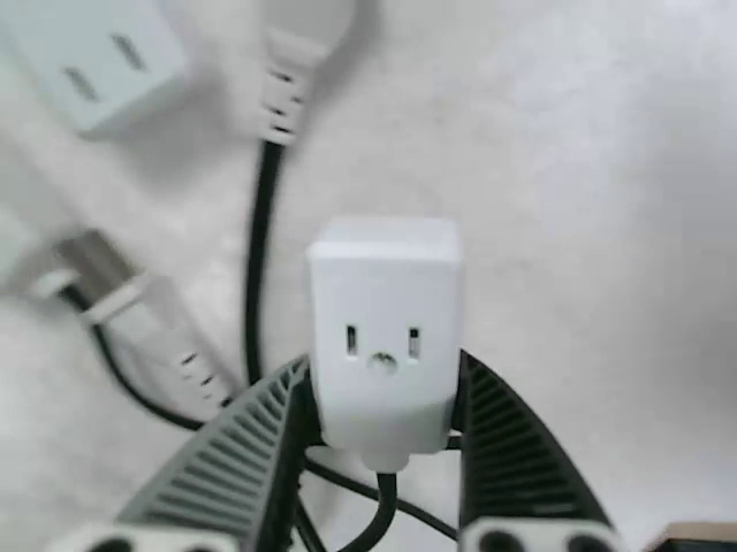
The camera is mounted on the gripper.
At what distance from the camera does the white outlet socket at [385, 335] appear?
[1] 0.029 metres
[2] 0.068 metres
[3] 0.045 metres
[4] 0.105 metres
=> [4] 0.105 metres
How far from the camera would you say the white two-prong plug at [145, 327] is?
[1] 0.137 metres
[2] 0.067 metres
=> [1] 0.137 metres
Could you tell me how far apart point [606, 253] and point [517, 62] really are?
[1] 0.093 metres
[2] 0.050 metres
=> [2] 0.050 metres
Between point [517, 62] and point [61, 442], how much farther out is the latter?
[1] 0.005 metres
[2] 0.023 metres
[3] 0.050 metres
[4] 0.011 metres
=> [3] 0.050 metres
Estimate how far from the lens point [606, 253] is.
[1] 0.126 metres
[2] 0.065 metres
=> [1] 0.126 metres
